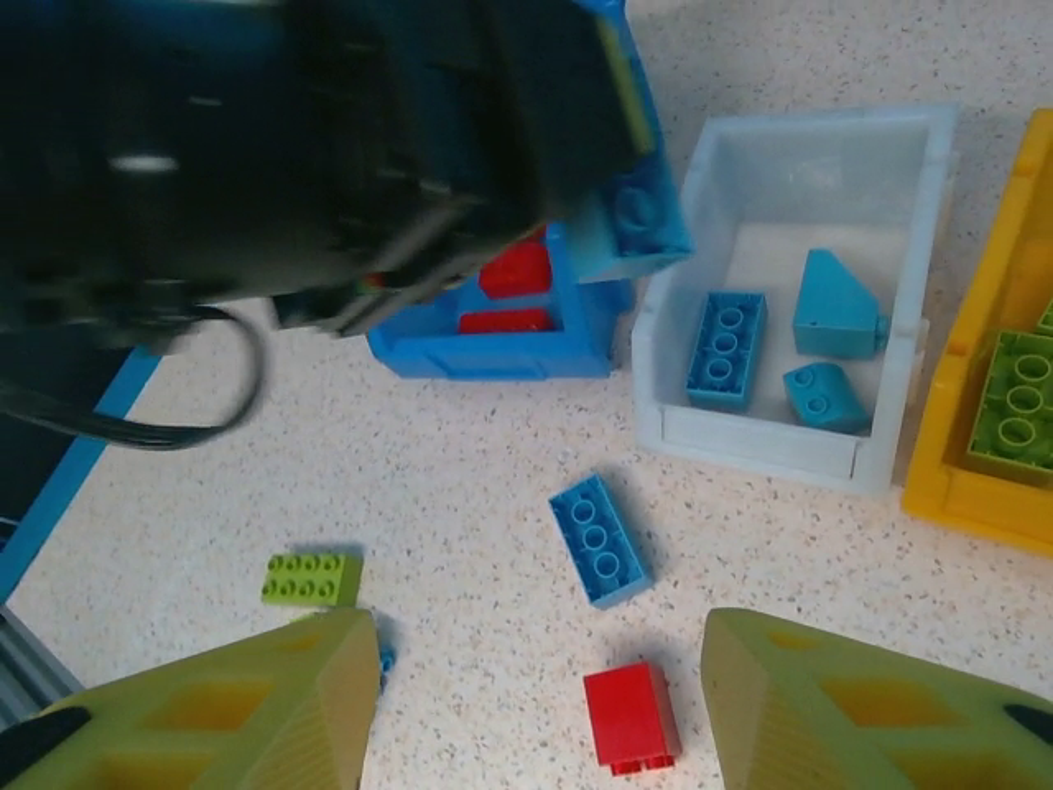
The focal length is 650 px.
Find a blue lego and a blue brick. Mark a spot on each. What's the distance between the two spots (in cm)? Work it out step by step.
Blue lego: pixel (609, 563), depth: about 33.7 cm
Blue brick: pixel (721, 374), depth: about 35.5 cm
Difference in the image plane: about 11.8 cm
Depth difference = 35.5 - 33.7 = 1.8 cm
Distance = sqrt(difference in the image plane^2 + depth difference^2) = sqrt(11.8^2 + 1.8^2) = 11.9 cm
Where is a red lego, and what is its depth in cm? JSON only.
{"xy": [630, 708], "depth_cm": 28.7}
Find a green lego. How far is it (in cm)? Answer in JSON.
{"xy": [301, 580], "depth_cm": 41.1}
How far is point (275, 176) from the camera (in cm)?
11.2
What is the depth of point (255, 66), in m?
0.108
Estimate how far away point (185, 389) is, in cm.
58.9
